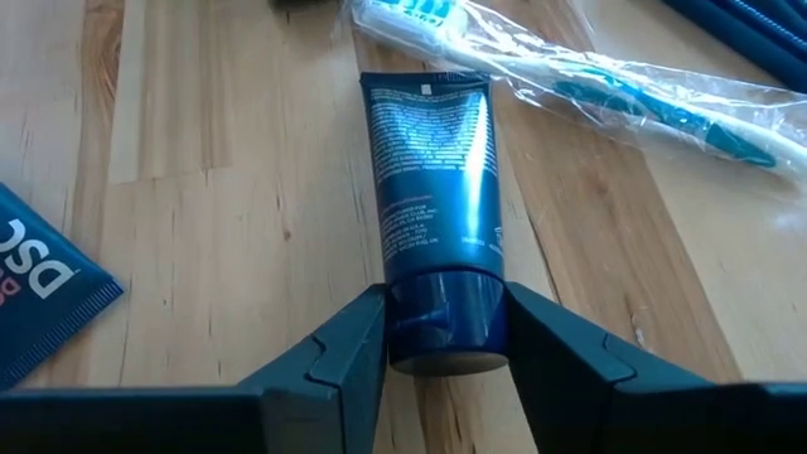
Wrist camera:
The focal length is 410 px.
A grasp on the dark navy tube requires a jaw opening of about 0.031 m.
From the lens, the dark navy tube is about 0.112 m away.
Measured point to point, the dark navy tube located at (434,150) and the blue packet located at (37,290) are 0.116 m apart.
